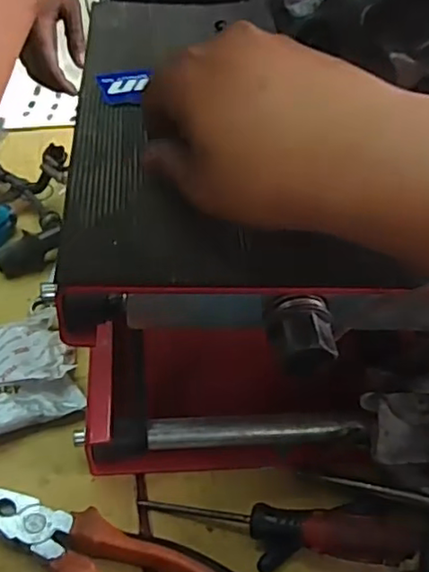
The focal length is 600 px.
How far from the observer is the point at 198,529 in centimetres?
34.9

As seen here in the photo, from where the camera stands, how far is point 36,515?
334 millimetres

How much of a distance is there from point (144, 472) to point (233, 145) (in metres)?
0.22

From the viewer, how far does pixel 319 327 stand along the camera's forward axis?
277 millimetres

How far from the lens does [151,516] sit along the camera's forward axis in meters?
0.36

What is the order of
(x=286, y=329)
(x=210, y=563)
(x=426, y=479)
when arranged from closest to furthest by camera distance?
(x=286, y=329), (x=210, y=563), (x=426, y=479)

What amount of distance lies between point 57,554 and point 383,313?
21.8 cm

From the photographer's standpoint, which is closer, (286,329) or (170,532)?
(286,329)

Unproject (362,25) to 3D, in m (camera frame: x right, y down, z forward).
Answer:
(0.085, -0.149, 0.380)

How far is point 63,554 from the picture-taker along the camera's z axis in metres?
0.32

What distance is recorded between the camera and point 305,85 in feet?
0.78

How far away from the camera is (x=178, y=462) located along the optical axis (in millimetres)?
374

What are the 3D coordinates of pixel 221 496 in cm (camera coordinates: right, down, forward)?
(0.4, 13.6, 37.7)

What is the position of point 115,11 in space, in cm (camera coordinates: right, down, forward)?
(-8.2, -22.0, 51.7)

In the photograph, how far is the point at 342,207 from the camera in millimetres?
222

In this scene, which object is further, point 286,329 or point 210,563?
point 210,563

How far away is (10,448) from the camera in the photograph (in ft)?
1.27

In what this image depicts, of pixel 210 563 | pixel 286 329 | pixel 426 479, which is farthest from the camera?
pixel 426 479

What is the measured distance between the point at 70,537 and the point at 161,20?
397mm

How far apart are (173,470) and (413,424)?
148 mm

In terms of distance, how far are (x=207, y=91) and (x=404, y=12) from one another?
16.0 cm

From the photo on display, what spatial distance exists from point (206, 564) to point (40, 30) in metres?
0.62
